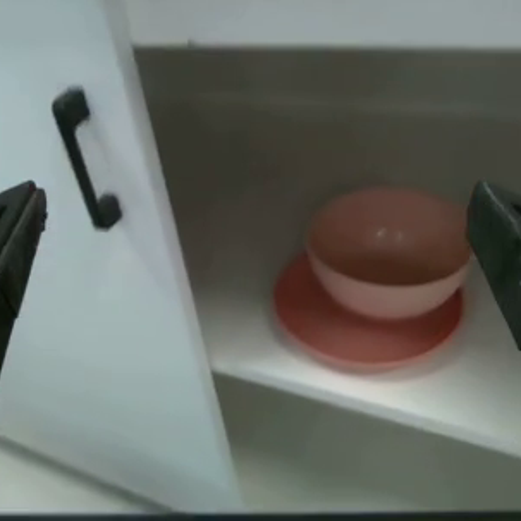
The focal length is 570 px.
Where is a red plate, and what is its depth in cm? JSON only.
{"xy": [365, 346], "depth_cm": 47.3}
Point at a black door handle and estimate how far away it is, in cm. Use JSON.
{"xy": [71, 105], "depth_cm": 34.5}
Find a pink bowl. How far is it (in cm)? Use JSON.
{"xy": [387, 248], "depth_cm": 55.6}
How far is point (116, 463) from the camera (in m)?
0.685
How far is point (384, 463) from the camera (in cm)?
68.2
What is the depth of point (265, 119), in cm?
81.8
